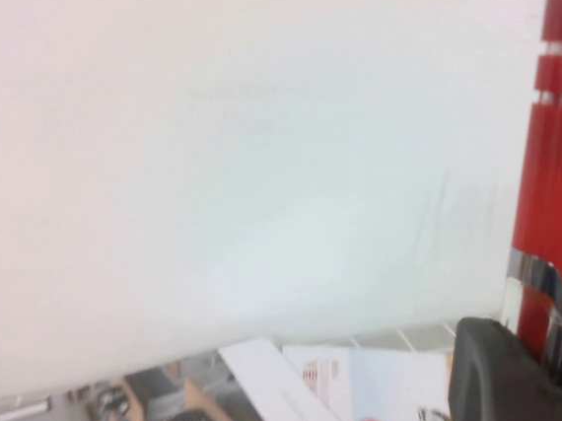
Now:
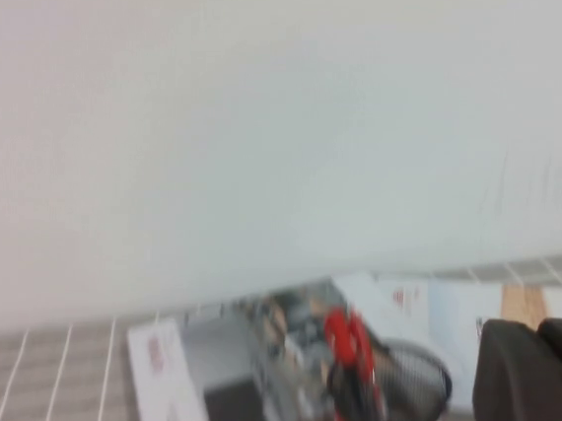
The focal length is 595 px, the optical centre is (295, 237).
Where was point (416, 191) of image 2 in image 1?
[332, 229]
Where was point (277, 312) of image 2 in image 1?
[133, 406]
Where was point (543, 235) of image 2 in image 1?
[489, 286]
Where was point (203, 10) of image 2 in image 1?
out of view
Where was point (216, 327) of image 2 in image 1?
out of view
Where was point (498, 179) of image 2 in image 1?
[436, 215]
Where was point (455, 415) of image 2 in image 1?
out of view
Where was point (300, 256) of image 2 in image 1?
[173, 321]
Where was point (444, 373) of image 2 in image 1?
out of view
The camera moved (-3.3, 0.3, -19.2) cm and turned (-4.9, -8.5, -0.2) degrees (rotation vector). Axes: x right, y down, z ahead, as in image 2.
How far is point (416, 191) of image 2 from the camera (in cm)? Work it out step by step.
In image 1: (332, 229)
Lens distortion: small
Corrected for the turn = (332, 229) rotated by (4.9, 8.5, 0.2) degrees = (423, 177)
Parallax in y = 177 - 191 = -14 px
Pixels from centre = 177 - 237 = -60 px
Depth = (focal length * move down - pixels from centre * move ahead) / parallax = (595 * 0.3 - (-60) * (-19.2)) / (-14) = (178.5 - 1152) / (-14) = -973.5 / (-14) = 69.5 cm
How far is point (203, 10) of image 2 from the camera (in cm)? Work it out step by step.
In image 1: out of view, so can't triangulate
Depth ≈ 54.3 cm
